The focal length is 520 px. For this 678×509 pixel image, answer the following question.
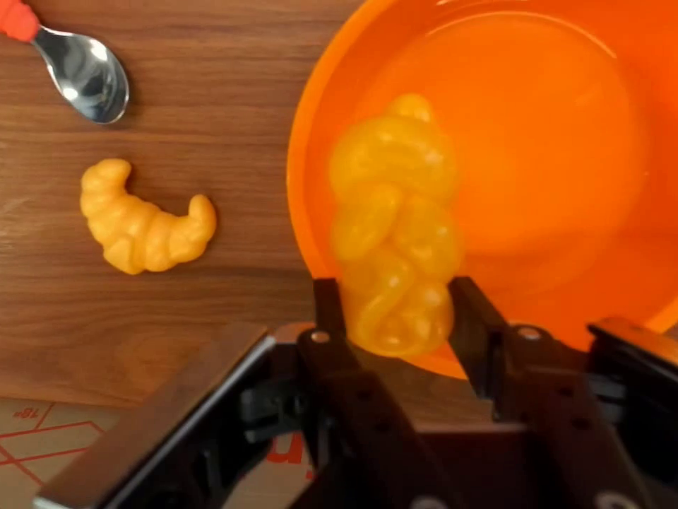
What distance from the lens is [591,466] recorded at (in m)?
0.079

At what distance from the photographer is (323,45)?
22.0 centimetres

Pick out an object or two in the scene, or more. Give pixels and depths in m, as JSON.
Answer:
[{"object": "plastic bread", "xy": [394, 213], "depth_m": 0.155}, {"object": "spoon", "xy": [82, 74], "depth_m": 0.224}, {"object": "bowl", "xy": [566, 163], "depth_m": 0.227}]

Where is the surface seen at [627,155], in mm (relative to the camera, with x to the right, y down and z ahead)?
(120, -42, 223)

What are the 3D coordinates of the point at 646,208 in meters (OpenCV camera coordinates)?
(0.129, -0.019, 0.225)

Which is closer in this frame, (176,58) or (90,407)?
(176,58)

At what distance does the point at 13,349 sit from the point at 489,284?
0.860 feet

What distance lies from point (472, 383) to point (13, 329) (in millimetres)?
258

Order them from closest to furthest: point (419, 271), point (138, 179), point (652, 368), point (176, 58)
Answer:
point (652, 368) < point (419, 271) < point (176, 58) < point (138, 179)

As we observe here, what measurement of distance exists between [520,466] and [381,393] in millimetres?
26

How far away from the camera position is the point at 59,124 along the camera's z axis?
0.241m

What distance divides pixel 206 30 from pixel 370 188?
0.120 m

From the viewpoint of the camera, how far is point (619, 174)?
0.742 feet

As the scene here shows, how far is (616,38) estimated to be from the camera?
0.670 ft

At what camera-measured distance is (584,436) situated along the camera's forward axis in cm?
8.7

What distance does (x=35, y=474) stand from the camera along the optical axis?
27.2 cm

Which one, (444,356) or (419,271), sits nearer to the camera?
(419,271)

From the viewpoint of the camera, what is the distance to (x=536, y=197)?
233mm
